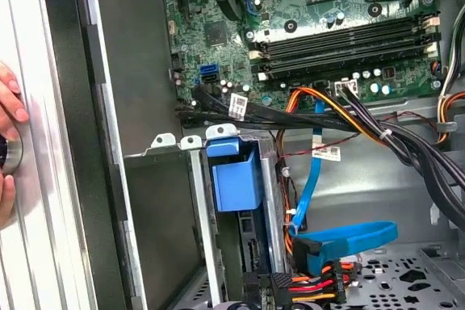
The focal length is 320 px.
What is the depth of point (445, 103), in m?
0.265
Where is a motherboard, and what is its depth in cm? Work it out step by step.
Location: (257, 33)
Opposite edges: (169, 37), (439, 37)
Size in the image = 439 - 169 = 270 px
Real size ~ 24.5 cm
Distance = focal length * real size / size in the image = 320 * 24.5 / 270 = 29.0 cm
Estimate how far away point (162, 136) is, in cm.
18.3
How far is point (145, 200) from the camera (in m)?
0.243
